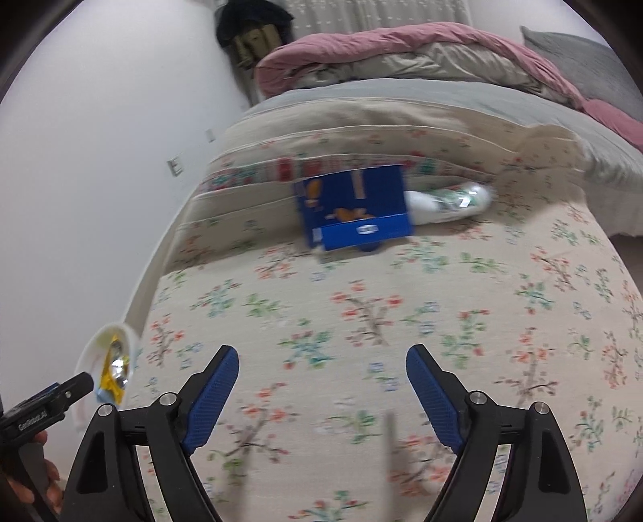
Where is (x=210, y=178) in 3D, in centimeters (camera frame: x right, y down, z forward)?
(-12.0, -11.1, 22.9)

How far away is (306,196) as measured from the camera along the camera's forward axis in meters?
0.215

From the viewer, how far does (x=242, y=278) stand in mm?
241

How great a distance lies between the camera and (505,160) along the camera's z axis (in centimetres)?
19.1

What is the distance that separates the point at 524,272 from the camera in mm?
173

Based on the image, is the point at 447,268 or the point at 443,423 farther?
the point at 447,268

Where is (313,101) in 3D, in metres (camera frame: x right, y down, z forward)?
(-0.011, -0.195, 0.216)

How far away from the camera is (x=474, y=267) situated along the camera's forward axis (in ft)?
0.625

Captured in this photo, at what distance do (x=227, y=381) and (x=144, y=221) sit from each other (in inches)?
37.61

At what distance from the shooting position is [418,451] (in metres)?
0.117

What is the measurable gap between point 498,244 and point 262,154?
9.80 inches

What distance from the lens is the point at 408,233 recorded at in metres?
0.216

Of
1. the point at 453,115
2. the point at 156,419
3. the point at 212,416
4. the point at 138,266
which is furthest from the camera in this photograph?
the point at 138,266

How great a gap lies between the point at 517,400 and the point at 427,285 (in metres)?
0.117

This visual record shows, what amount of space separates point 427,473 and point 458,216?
22.1 centimetres

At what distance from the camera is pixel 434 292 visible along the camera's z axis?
0.184m

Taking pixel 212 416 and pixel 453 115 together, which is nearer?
pixel 212 416

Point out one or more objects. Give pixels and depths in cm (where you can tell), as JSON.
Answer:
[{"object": "white plastic bottle", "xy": [450, 203], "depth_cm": 21.4}, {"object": "blue cardboard box", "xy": [356, 209], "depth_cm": 21.9}, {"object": "bin", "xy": [91, 355]}, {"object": "floral bedspread", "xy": [362, 313], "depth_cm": 18.8}]
